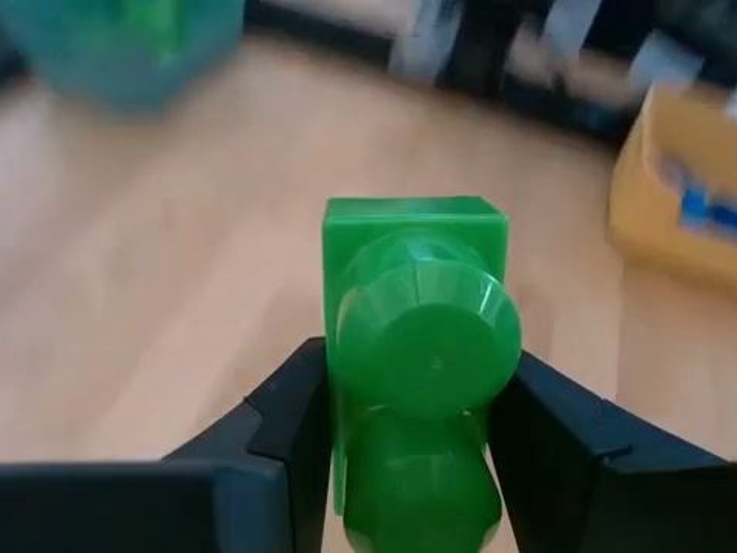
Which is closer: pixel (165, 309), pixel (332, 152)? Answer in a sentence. Of pixel (165, 309) and pixel (332, 152), the one in front from the camera's view is pixel (165, 309).
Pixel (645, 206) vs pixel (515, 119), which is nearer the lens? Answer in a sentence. Between pixel (515, 119) and pixel (645, 206), the nearer to the camera turns out to be pixel (645, 206).
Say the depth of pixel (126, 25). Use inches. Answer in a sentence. Pixel (126, 25) lies at roughly 14.3 in from the camera.
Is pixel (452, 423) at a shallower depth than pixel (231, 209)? Yes
